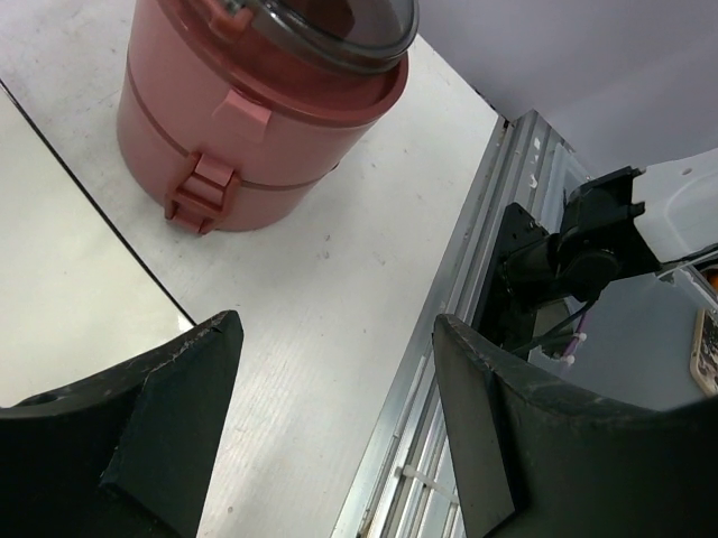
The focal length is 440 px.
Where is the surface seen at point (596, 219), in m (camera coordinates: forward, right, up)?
(0.351, 0.197, 0.044)

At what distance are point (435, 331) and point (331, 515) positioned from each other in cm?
20.6

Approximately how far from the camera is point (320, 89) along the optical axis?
0.207 m

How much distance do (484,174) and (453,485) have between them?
33.5 centimetres

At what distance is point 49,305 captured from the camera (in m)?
0.236

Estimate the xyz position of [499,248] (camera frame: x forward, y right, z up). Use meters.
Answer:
(0.465, 0.158, 0.027)

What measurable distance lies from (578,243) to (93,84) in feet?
1.261

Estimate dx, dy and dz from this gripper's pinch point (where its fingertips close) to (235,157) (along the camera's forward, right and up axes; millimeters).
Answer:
(84, -56, 78)

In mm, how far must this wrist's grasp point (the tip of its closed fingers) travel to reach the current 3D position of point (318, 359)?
178

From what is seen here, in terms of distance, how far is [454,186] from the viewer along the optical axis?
0.472 meters

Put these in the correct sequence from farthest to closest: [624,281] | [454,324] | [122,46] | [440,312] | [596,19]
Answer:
[624,281], [596,19], [440,312], [122,46], [454,324]

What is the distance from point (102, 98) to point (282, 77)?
0.579 feet

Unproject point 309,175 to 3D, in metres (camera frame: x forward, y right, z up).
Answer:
(0.265, -0.025, 0.059)

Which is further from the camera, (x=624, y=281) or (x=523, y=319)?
(x=624, y=281)

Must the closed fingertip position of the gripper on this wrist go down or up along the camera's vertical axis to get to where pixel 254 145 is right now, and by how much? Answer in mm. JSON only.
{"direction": "up", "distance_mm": 82}

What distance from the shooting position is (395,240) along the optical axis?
40.0cm

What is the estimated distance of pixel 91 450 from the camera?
67 mm

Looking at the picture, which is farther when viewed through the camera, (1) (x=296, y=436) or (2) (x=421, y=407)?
(2) (x=421, y=407)

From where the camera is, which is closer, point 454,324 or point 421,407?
point 454,324

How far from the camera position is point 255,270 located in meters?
0.317

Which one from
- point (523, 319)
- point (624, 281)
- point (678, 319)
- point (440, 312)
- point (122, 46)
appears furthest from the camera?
point (678, 319)

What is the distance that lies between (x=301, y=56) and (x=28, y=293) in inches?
7.42

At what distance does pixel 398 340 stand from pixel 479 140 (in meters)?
0.292

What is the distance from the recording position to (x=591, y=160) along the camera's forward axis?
640mm

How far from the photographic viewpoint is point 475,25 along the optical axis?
1.816ft

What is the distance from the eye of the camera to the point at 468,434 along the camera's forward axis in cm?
10.4

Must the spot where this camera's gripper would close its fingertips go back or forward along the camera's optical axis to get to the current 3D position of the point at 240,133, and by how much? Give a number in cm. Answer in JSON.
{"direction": "forward", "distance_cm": 6.0}
